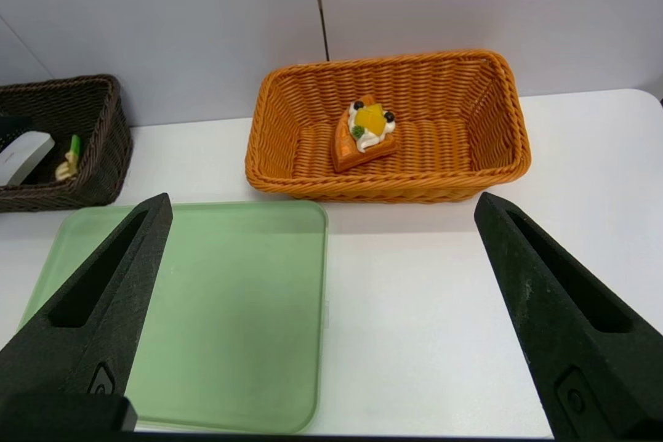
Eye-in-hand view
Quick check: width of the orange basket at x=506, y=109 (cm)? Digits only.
18.2
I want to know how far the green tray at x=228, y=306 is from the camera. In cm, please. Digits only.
46.2
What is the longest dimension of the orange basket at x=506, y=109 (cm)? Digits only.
29.6
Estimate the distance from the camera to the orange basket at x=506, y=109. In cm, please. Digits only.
42.7
